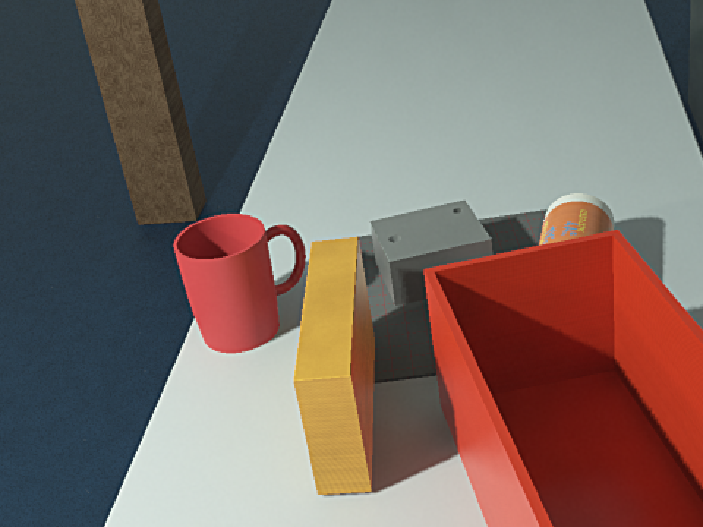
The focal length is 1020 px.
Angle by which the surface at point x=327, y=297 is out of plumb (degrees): 90
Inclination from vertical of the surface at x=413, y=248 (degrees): 88
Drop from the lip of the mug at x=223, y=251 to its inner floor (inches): 4.0
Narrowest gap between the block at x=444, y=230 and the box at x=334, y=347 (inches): 2.2
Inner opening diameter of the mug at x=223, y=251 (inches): 3.1
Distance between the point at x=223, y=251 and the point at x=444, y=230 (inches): 8.2
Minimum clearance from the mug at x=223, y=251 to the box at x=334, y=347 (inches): 2.2
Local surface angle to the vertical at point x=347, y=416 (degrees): 0
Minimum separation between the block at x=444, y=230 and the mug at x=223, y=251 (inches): 2.7
